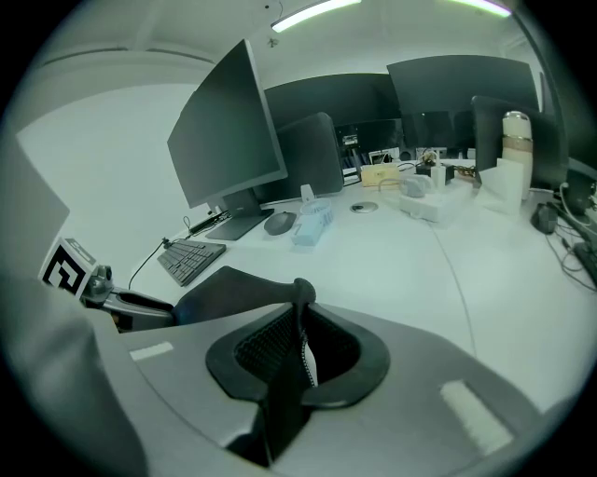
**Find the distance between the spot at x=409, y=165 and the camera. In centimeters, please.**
54.4

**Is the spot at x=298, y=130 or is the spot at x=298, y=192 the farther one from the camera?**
spot at x=298, y=192

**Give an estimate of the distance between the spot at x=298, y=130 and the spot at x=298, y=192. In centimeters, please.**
19.9

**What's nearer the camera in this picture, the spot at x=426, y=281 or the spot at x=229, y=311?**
spot at x=426, y=281

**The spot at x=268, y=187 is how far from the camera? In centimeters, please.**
53.4

